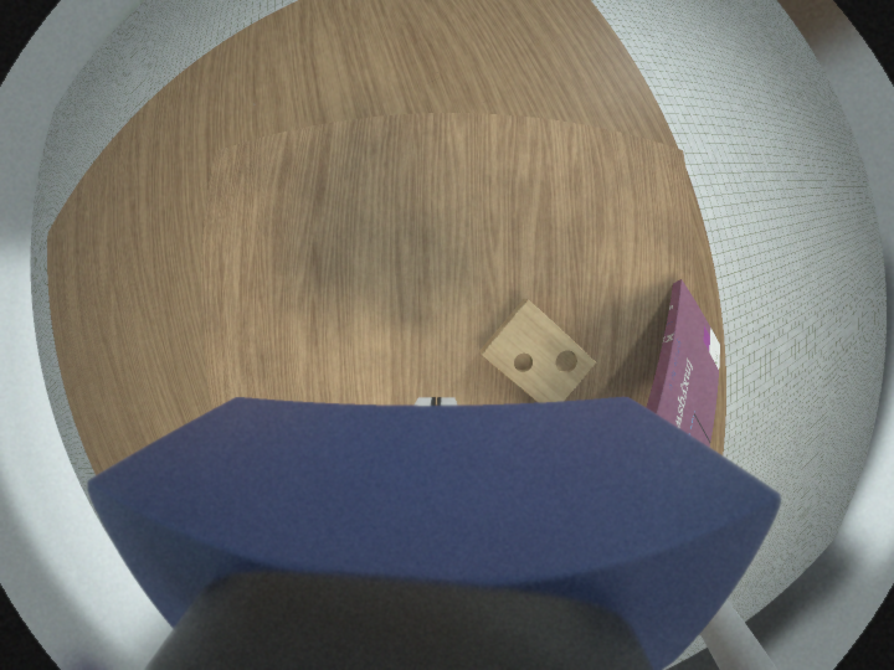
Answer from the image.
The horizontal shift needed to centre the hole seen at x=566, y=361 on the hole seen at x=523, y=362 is 3.1cm.
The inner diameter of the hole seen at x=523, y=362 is 1.3cm.
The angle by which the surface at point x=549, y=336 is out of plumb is 90 deg.
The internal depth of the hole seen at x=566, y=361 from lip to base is 0.6cm.
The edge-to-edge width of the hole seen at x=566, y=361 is 1.6cm.
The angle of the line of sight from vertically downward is 7 deg.
